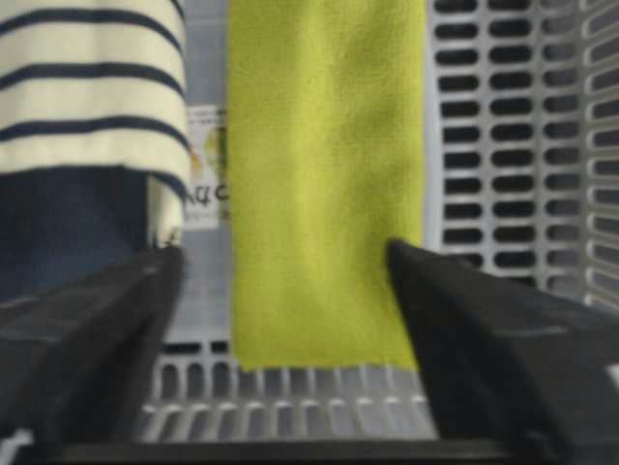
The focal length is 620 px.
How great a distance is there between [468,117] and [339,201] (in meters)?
0.133

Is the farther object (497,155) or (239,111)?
(497,155)

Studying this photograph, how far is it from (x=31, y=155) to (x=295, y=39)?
0.338 ft

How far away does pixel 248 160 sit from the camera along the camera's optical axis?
23.8 cm

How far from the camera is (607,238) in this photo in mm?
308

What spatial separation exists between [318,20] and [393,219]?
7.9 centimetres

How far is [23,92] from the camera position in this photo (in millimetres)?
191

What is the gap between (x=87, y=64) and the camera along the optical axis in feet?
0.637

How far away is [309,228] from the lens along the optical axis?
0.236 meters

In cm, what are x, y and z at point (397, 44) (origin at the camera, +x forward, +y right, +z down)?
(22.6, 3.7, -6.8)

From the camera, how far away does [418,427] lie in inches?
12.14

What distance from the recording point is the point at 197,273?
0.256m

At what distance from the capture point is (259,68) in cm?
23.6

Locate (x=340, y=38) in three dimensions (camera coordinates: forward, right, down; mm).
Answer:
(230, 16, -71)

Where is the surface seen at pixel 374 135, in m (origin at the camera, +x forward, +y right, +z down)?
(0.231, 0.029, -0.035)

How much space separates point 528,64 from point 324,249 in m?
0.176

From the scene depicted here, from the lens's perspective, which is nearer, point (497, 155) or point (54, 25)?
point (54, 25)

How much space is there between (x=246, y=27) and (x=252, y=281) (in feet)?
0.321

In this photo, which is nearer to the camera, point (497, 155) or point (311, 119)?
point (311, 119)

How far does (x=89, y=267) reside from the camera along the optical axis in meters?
0.216

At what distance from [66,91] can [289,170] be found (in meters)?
0.084
